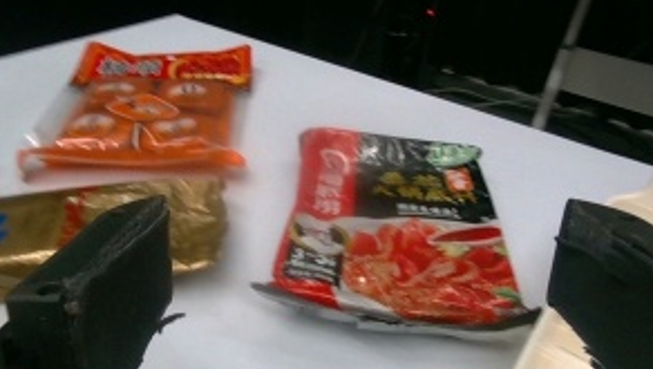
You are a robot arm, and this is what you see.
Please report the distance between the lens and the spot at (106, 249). About 2.7 in
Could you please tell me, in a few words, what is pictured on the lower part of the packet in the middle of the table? Reddish food
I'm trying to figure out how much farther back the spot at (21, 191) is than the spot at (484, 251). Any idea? About 1.9 in
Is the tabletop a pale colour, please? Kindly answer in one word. Yes
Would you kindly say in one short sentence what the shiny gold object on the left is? It is a gold-coloured packet.
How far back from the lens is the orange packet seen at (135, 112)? About 16.3 in
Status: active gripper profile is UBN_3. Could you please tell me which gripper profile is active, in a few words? UBN_3
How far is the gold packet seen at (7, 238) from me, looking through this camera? About 10.6 in
